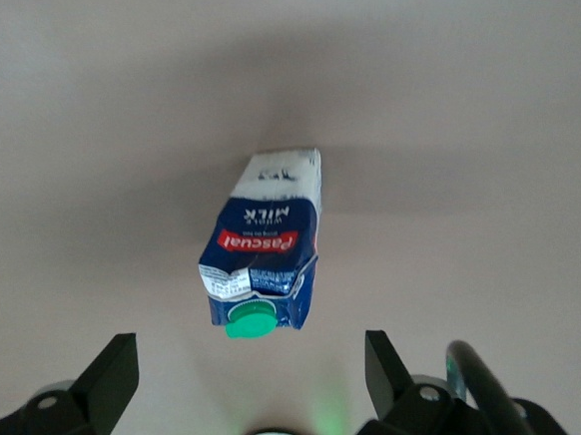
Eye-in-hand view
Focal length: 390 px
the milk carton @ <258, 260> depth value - 0.252 meters.
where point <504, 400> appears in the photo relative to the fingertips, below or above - Below.
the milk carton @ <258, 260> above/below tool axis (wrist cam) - 0.008 meters up.
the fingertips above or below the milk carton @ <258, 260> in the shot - Below.
